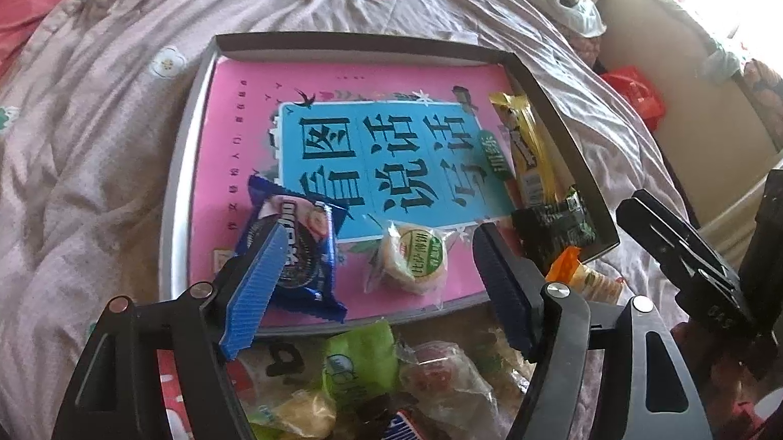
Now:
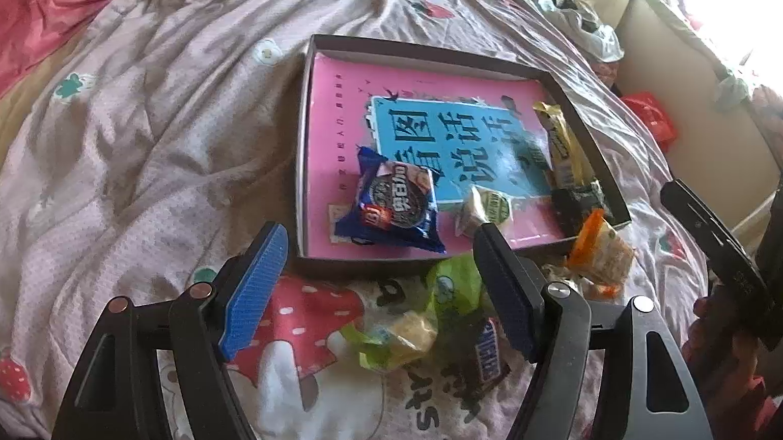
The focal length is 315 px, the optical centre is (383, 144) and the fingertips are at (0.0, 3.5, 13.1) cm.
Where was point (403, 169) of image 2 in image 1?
[292, 207]
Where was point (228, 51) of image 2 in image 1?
[130, 66]
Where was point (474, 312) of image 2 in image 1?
[383, 396]
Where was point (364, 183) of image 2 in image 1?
[244, 227]
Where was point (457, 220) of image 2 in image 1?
[367, 271]
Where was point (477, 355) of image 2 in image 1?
out of view
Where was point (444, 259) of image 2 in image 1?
[337, 334]
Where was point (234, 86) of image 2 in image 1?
[126, 109]
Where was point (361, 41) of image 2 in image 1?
[275, 36]
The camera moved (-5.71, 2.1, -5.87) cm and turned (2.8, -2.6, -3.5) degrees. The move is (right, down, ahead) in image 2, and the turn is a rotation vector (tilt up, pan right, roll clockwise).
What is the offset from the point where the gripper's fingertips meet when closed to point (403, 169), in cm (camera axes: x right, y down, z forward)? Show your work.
In image 1: (292, 207)
Lens distortion: small
Corrected for the turn = (292, 207) rotated by (-2.8, 2.6, 3.5) degrees = (302, 217)
Shift in x = 302 - 403 = -101 px
Pixels from centre = 302 - 383 = -81 px
Depth = (focal length * move right - pixels from centre * move ahead) / shift = (315 * (-5.71) - (-81) * (-5.87)) / (-101) = (-1798.65 - 475.47) / (-101) = -2274.12 / (-101) = 22.5 cm
Right of the camera = (x - centre x) * depth / focal length = (403 - 383) * 22.5 / 315 = 1.4 cm
Down from the camera = (y - centre y) * depth / focal length = (169 - 144) * 22.5 / 315 = 1.8 cm
Offset = (right, down, depth) - fingertips = (1.4, 1.8, 22.5) - (0.0, 3.5, 13.1) = (1.4, -1.7, 9.4) cm
Between the fingers? no
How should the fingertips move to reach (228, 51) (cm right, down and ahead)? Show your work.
In image 1: (130, 66)
Lens distortion: too large to triangulate
Depth: about 27.7 cm
Right of the camera: about -15.4 cm
Down from the camera: about -9.3 cm
Offset = (right, down, depth) - fingertips = (-15.4, -9.3, 27.7) - (0.0, 3.5, 13.1) = (-15.4, -12.8, 14.6) cm
Between the fingers? no
